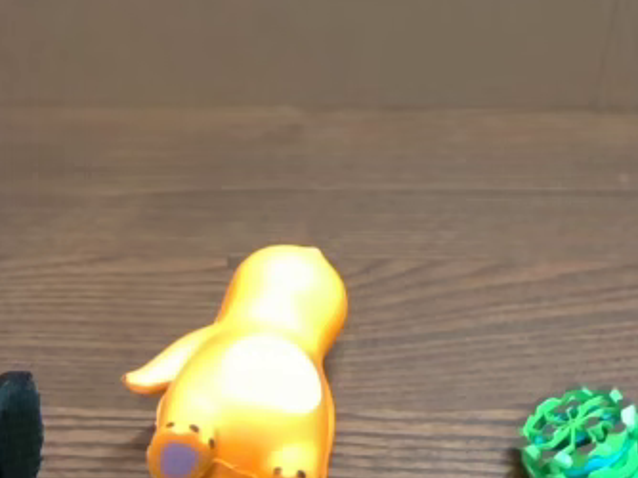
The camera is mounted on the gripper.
Prompt: The green disc toy at (x=583, y=429): how far in front of the fingers, along the direction the hand points? Roughly is fine.
Response: 4 inches

Prompt: I need to center on the green disc toy at (x=583, y=429). Shift left or right?
Response: Right

Prompt: How far is the fingertip position from the orange plush toy at (x=239, y=450)? Roughly is fine.
Response: 5 inches

Prompt: Looking at the wrist feed, should the fingers be moved up or down to point at the green disc toy at (x=583, y=429)?
Response: Down

